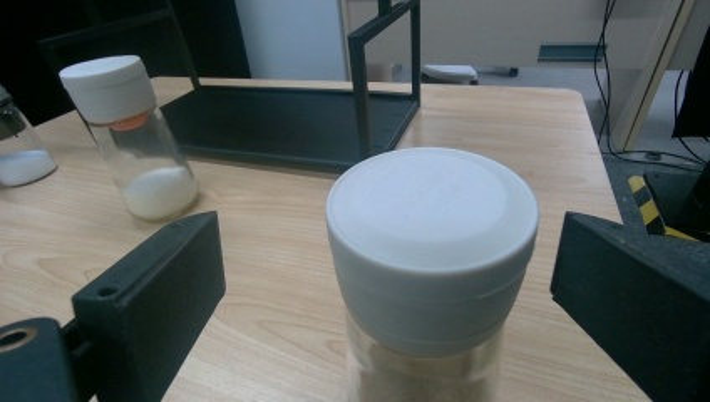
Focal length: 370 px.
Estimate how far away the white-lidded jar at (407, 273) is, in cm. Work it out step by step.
Real span: about 5.0 cm
Endpoints: (337, 273), (523, 273)
Span in pixels = 523 - 337 = 186 px
Depth = focal length * real span / span in pixels = 370 * 5.0 / 186 = 9.9 cm
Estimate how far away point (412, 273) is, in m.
0.086
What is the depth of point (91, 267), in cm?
31.2
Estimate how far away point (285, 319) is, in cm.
24.5
